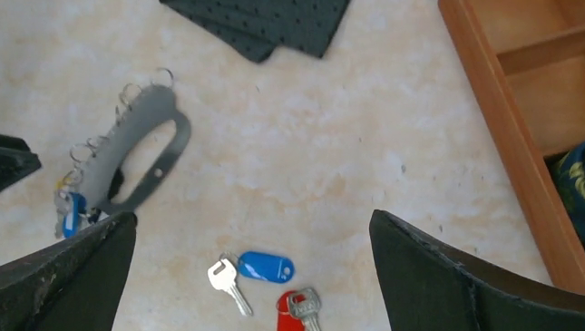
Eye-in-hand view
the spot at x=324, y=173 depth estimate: 34.9 centimeters
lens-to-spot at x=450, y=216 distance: 32.0 centimeters
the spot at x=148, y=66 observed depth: 42.1 centimeters
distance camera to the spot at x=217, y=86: 39.6 centimeters
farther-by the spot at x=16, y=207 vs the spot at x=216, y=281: 6.4 centimeters
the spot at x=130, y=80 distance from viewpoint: 42.0 centimeters
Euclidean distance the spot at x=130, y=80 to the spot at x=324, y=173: 24.1 centimeters
